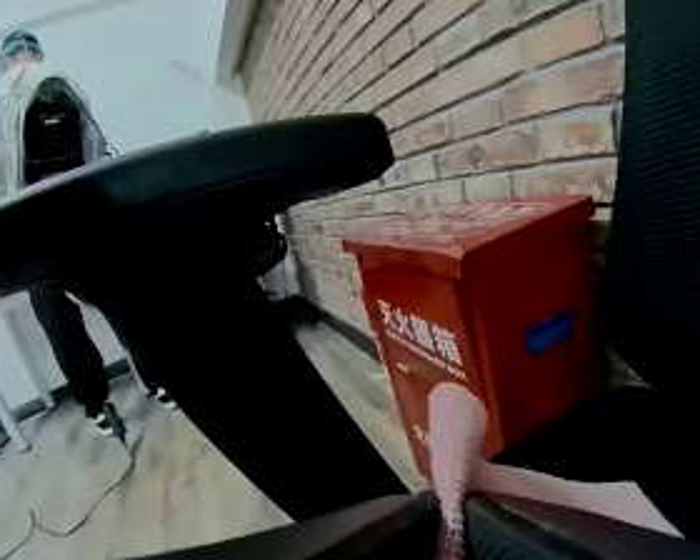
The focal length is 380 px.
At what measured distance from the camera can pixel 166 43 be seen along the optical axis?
6.904ft

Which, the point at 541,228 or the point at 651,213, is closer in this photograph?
the point at 651,213

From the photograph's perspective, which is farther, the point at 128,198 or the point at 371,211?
the point at 371,211

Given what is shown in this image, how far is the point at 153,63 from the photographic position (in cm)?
210.4

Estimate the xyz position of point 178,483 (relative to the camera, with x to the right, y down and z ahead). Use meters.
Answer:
(-0.524, 0.574, 1.021)

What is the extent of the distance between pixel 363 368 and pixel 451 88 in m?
1.03

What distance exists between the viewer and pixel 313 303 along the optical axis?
2150 mm

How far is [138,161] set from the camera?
0.396ft

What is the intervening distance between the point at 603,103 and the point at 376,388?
1048 mm

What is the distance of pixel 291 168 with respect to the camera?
0.14 meters

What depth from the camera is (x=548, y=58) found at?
386mm

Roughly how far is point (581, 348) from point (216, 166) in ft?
1.49

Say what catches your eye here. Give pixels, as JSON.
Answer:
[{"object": "person", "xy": [43, 148]}]

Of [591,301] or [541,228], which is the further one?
[591,301]

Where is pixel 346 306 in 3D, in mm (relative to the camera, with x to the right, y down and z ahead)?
(-17, 107, 1566)

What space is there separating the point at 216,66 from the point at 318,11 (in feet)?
4.01

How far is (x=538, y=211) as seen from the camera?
37.7 centimetres

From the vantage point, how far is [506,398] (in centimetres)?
37.8
